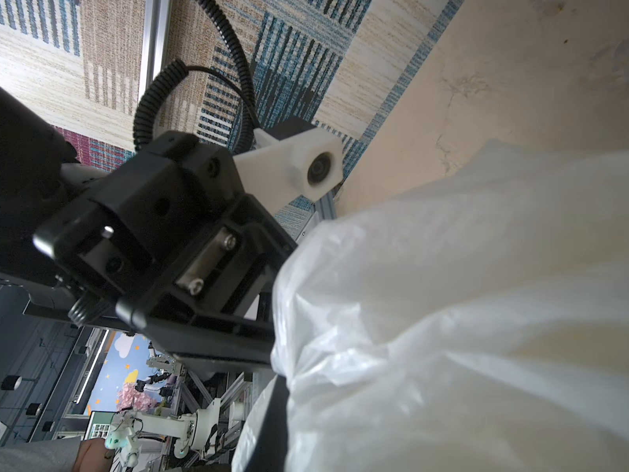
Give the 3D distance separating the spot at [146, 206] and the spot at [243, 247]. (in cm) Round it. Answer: 4 centimeters
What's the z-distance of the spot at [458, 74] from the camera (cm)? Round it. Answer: 36 centimeters
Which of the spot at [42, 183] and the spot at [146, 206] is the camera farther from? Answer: the spot at [42, 183]
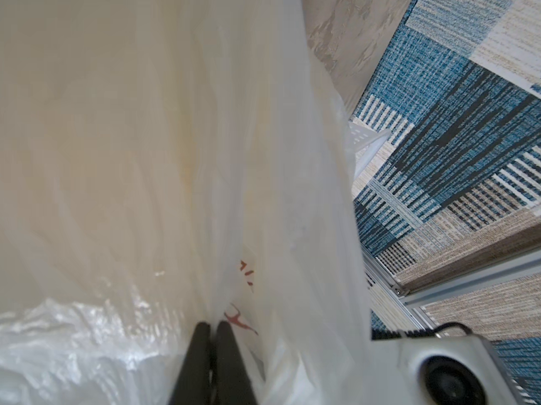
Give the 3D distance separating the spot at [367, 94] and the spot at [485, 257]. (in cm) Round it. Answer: 38 centimeters
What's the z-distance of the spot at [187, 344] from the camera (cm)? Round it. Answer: 17 centimeters
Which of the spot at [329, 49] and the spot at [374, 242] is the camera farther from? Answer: the spot at [374, 242]
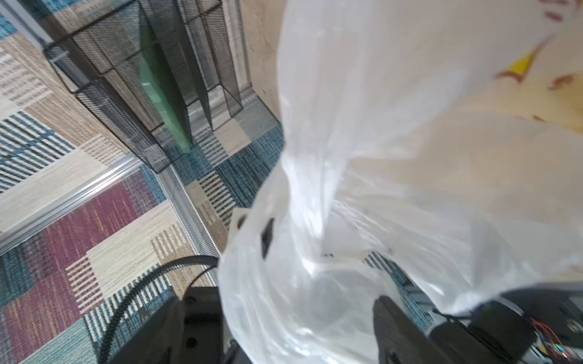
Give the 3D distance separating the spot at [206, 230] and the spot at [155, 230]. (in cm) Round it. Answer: 16 centimeters
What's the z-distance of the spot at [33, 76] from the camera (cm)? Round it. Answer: 47 centimeters
